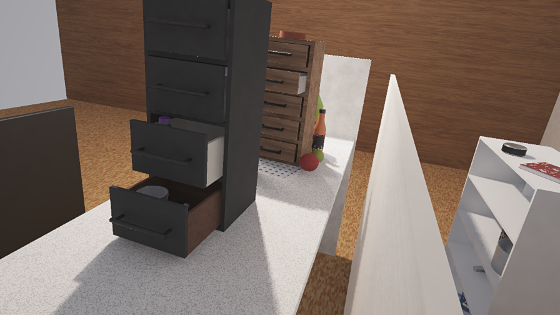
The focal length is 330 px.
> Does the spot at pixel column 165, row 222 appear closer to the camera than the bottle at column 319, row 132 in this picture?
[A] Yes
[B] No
[A]
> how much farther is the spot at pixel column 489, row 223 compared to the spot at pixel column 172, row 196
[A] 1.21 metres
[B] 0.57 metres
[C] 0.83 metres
[B]
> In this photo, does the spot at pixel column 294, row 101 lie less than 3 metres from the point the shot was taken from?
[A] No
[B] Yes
[B]
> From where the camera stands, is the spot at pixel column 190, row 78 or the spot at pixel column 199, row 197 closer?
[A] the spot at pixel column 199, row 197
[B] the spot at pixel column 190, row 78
[B]
